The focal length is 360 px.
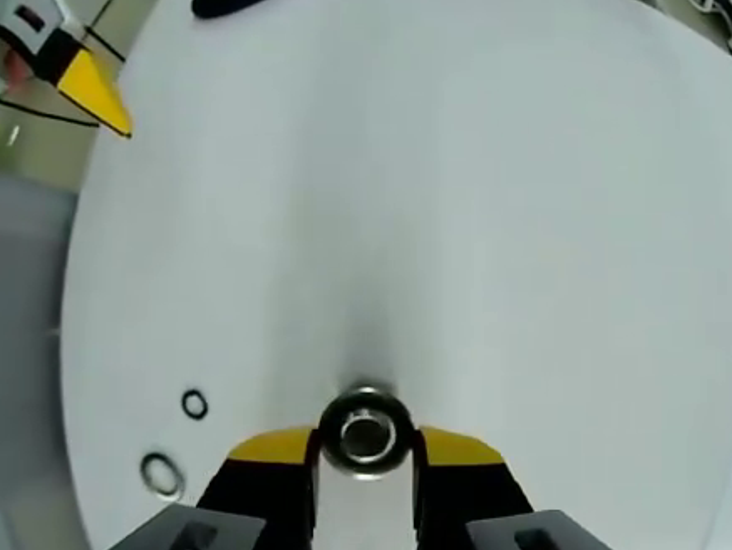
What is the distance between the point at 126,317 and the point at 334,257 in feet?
0.463

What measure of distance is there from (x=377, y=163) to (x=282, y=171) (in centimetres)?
5.7

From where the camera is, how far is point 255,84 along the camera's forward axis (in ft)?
0.709

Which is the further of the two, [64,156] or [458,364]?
[64,156]

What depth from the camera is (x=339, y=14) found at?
8.93 inches

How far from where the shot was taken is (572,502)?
6.41 inches

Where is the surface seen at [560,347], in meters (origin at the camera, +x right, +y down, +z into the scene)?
(0.112, 0.042, 0.181)

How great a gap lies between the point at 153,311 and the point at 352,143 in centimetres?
16.0

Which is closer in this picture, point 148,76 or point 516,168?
point 516,168

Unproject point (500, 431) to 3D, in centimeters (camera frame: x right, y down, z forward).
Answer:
(7.5, 8.6, 17.4)

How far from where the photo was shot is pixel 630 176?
198 millimetres

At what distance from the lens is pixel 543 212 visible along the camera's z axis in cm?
19.5

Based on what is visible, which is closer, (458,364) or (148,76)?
(458,364)

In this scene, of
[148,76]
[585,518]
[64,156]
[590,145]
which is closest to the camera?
[585,518]

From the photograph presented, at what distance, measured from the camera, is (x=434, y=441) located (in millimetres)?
95

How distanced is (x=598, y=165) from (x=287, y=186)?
0.209m

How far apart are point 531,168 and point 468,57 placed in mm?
96

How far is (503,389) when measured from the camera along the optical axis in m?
0.178

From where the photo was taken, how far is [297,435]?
3.72 inches

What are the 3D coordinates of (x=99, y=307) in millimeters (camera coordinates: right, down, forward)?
(-180, 22, 192)

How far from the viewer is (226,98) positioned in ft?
0.706

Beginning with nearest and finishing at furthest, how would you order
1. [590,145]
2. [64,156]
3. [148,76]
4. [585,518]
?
[585,518]
[590,145]
[148,76]
[64,156]

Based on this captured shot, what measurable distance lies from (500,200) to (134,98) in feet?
0.944
